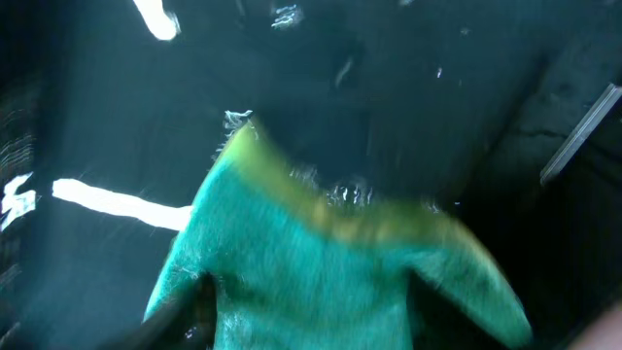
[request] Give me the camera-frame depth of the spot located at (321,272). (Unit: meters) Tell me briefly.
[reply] Close to 0.095 m.
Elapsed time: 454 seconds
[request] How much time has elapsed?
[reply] 454 seconds
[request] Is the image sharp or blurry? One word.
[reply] Blurry
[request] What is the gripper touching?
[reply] The dark gripper tips at the bottom appear to be touching a soft, cloth-like item.
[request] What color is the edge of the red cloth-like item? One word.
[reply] Yellow-green, but the item is teal, not red.
